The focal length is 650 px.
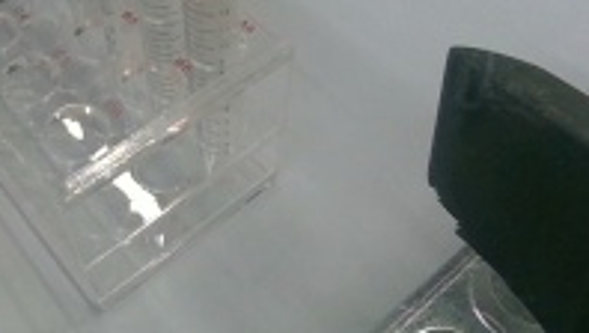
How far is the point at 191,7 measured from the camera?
0.534 feet

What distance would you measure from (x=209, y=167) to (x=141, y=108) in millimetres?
41

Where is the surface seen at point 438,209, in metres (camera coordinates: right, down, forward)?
(0.049, 0.014, 0.246)

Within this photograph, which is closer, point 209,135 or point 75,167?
point 75,167

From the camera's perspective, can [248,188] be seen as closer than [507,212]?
No

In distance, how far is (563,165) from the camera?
0.078m

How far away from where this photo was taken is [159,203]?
0.667 feet

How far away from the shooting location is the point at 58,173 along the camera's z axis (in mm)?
154

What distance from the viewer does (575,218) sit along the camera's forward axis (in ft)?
0.256

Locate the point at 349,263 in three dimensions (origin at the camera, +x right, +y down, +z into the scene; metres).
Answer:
(0.017, 0.032, 0.230)

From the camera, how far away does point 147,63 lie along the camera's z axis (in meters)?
0.179

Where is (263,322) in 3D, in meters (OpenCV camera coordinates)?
(-0.011, 0.049, 0.215)

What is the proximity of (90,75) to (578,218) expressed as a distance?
5.30 inches

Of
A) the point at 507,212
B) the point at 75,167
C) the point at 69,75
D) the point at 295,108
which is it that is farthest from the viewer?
the point at 295,108

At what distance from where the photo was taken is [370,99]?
10.59 inches

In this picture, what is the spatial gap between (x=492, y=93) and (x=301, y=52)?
0.203 meters

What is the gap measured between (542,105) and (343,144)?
17.9 centimetres

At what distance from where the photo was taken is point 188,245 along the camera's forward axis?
0.737 feet

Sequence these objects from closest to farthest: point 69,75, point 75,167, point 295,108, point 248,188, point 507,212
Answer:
point 507,212, point 75,167, point 69,75, point 248,188, point 295,108

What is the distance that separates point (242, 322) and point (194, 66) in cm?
8.6

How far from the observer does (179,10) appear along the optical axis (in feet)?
0.584

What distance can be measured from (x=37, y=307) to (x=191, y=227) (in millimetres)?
57
